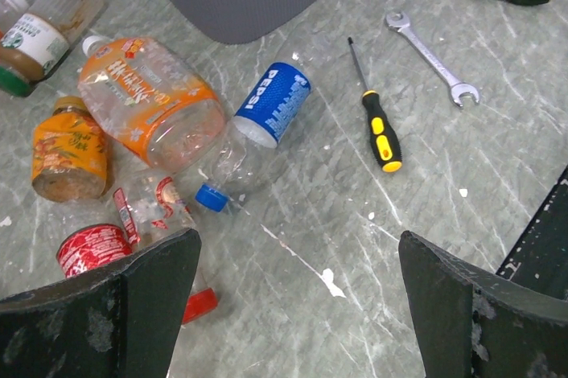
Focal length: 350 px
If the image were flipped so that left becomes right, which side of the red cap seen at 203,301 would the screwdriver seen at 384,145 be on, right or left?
left
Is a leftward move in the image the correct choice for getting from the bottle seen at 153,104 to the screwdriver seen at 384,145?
no
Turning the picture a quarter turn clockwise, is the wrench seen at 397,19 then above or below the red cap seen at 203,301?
below
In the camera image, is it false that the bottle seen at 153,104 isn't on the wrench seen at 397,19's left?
yes
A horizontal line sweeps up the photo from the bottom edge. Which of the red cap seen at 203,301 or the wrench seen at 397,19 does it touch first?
the red cap
